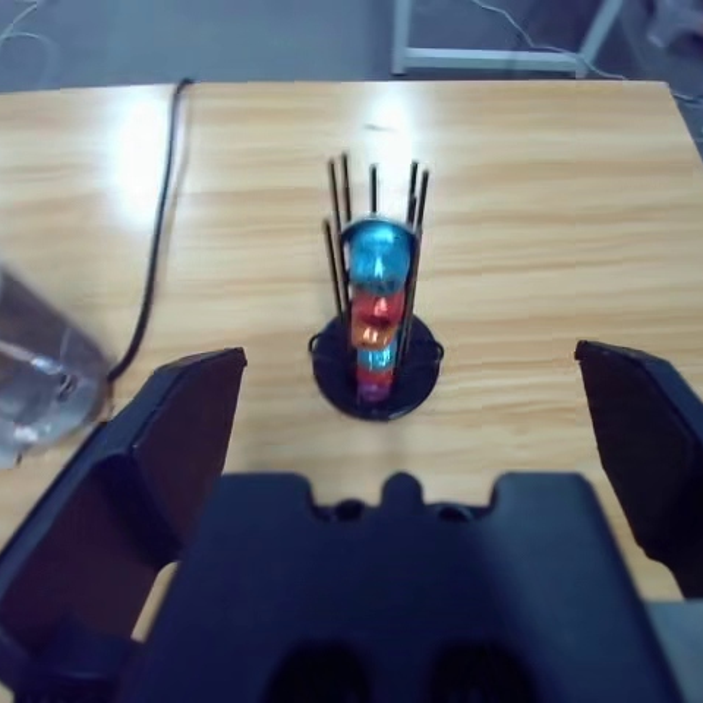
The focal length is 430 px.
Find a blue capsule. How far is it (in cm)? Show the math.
Position in the image: (380, 257)
Endpoints: (377, 293), (381, 223)
Span in pixels = sqrt((381 - 377)^2 + (293 - 223)^2) = 70 px
Actual span: about 3.0 cm
Depth = focal length * actual span / span in pixels = 430 * 3.0 / 70 = 18.4 cm
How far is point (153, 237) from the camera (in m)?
0.407
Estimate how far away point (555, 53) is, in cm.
167.7
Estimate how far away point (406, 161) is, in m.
0.471
